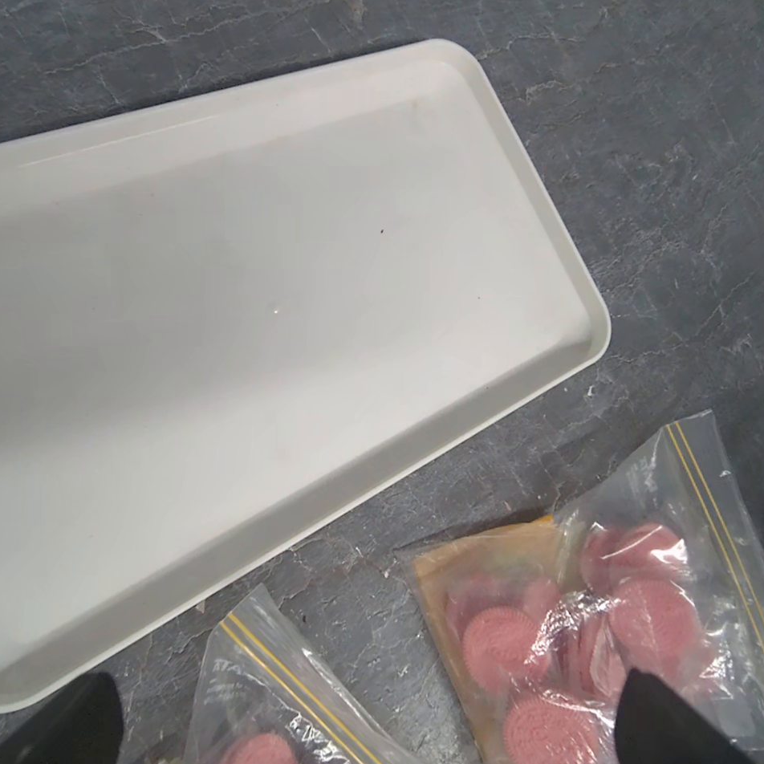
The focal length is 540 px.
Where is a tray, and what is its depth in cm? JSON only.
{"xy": [143, 331], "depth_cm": 27.8}
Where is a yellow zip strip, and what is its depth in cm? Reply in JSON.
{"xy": [234, 619], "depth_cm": 23.4}
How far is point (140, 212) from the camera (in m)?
0.290
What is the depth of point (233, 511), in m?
0.274
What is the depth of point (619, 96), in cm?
43.6
